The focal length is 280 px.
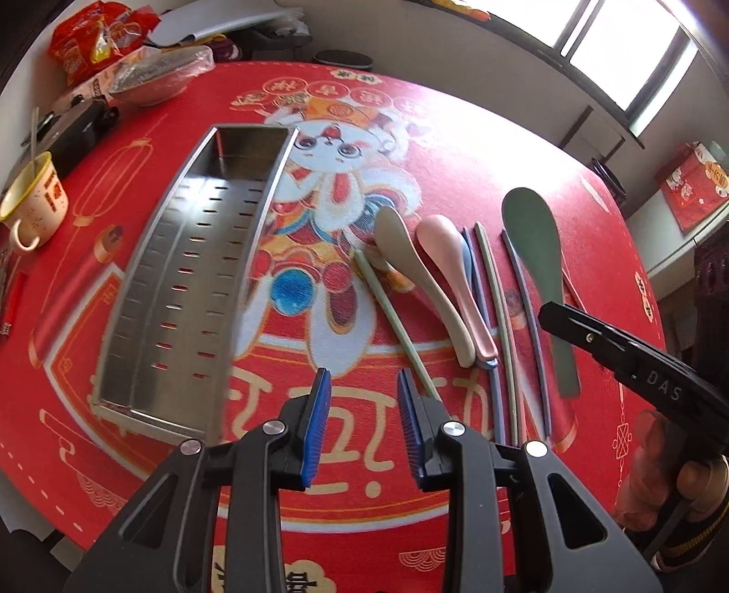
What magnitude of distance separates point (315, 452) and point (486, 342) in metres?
0.169

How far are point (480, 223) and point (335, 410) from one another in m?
0.236

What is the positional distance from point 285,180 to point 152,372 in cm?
21.1

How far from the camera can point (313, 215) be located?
0.243 metres

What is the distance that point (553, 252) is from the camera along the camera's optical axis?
0.149 metres

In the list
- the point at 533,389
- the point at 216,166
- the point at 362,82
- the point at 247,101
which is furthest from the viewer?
the point at 362,82

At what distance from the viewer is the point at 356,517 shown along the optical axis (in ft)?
0.495

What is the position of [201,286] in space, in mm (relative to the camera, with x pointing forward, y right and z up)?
(194, -126, 13)

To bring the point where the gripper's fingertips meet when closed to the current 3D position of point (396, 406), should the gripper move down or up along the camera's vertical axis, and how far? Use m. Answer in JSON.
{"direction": "down", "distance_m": 0.038}

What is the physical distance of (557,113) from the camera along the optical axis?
0.902 meters

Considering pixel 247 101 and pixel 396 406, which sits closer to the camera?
pixel 396 406

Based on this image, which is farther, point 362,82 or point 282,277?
point 362,82

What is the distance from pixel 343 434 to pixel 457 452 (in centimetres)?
12.2

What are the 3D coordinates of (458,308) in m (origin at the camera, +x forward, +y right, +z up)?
(0.234, 0.083, -0.004)

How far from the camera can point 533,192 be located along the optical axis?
14.7 cm

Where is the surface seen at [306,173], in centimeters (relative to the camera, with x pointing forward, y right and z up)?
(26.5, -5.7, 13.5)

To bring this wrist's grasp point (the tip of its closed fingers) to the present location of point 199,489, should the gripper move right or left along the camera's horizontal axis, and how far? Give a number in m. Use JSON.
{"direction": "left", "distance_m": 0.042}

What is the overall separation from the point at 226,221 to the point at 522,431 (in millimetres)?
314

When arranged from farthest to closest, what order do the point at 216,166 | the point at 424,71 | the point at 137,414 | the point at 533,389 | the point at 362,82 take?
the point at 424,71 > the point at 362,82 > the point at 216,166 > the point at 533,389 > the point at 137,414

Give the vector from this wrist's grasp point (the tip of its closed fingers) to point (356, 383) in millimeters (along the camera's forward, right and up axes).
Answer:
(61, -3, -21)

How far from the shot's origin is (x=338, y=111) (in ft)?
1.087

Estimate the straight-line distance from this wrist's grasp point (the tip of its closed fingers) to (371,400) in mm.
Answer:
67

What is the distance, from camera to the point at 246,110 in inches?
11.86

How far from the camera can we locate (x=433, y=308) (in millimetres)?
228

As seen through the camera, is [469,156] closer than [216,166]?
No

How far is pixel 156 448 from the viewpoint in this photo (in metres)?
0.138

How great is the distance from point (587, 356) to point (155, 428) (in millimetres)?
404
